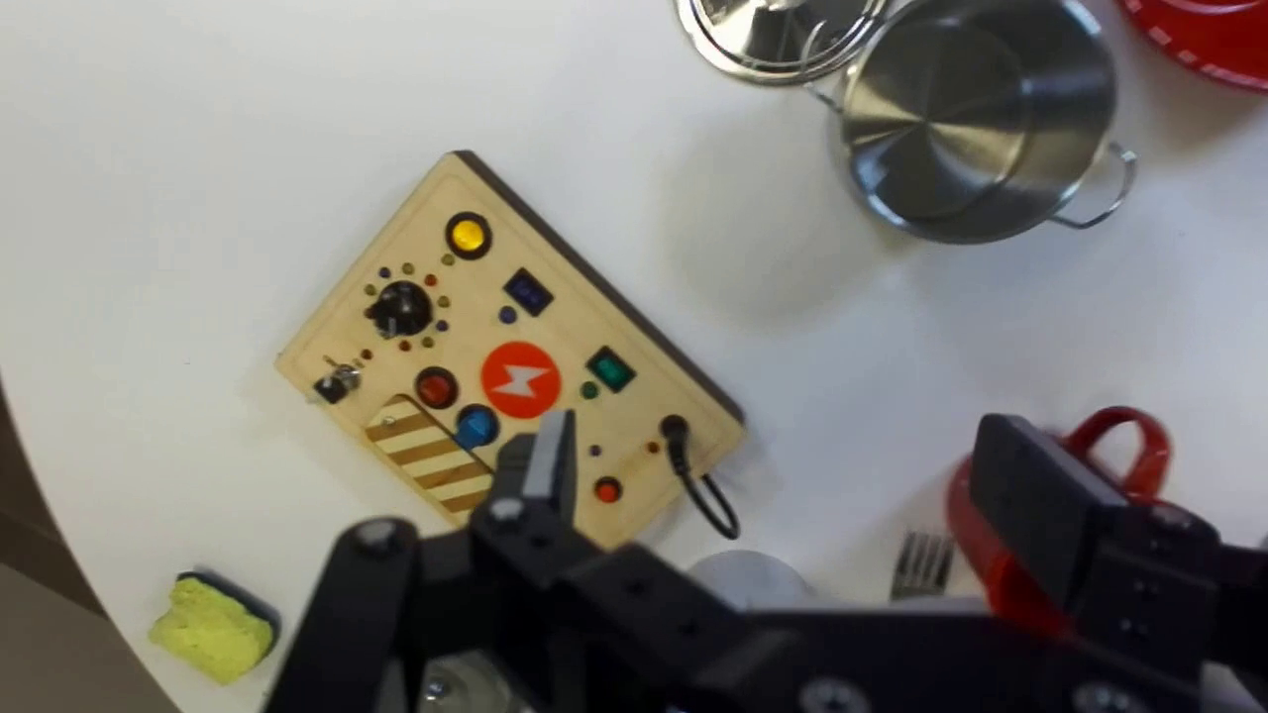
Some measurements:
Question: If you stood facing the lens, would the black knob be on your right compared to the green rectangular switch?
Answer: yes

Question: The arm sets a ruler down so it separates the black knob from the small red button at (607,489). Which side of the ruler is the small red button at (607,489) on in the image, left or right?
Answer: right

